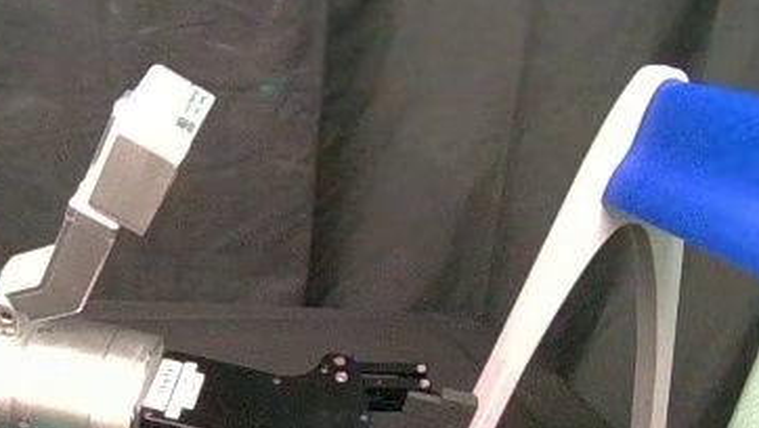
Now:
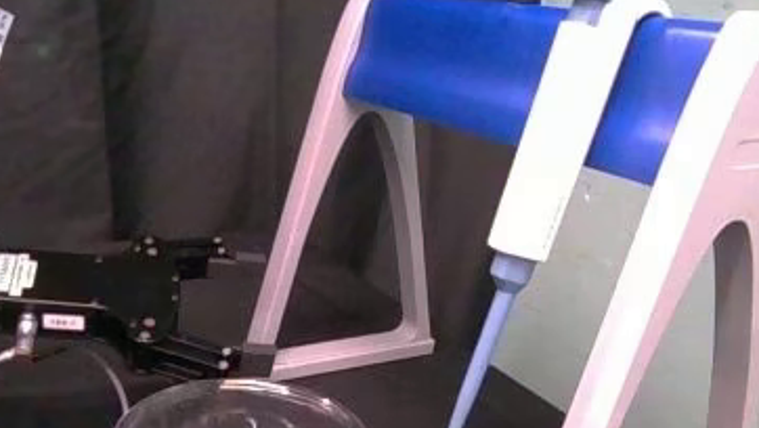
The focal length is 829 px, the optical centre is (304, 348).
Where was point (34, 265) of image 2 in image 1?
[201, 378]
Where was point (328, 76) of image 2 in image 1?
[587, 174]
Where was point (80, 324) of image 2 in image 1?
out of view
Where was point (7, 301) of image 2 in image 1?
[161, 422]
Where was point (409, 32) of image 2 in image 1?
[707, 137]
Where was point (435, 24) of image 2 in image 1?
[749, 134]
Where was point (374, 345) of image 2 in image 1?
out of view
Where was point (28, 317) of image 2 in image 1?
out of view
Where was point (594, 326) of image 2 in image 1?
out of view
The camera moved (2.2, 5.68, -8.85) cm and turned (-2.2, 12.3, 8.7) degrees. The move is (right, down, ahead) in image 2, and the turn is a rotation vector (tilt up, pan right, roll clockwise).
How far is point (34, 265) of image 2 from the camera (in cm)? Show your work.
Same point in image 1: (201, 378)
Lens distortion: small
With the camera's turn undone = (201, 378) rotated by (2.2, -12.3, -8.7) degrees = (17, 377)
Parallax in y = 377 - 265 = 112 px
Pixels from centre = 377 - 348 = 29 px
Depth = (focal length * move down - pixels from centre * move ahead) / parallax = (829 * 5.68 - 29 * (-8.85)) / 112 = (4708.72 - (-256.65)) / 112 = 4965.37 / 112 = 44.3 cm
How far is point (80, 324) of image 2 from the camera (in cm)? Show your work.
Same point in image 1: out of view, so can't triangulate
Depth by eye ≈ 43.5 cm
